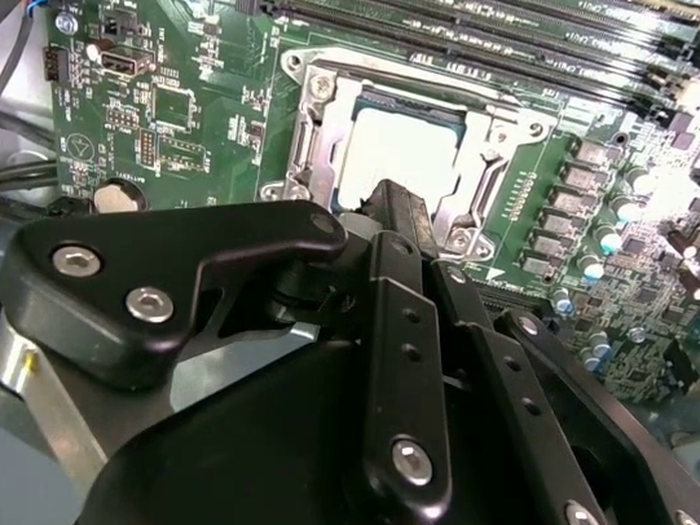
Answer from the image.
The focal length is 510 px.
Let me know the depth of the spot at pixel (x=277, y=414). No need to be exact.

7 centimetres.

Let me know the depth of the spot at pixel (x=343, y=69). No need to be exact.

19 centimetres.

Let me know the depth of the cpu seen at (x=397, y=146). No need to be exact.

19 centimetres.

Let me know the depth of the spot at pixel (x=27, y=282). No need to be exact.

7 centimetres.

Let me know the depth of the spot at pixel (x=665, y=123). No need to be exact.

17 centimetres.

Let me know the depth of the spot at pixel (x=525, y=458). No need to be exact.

7 centimetres.

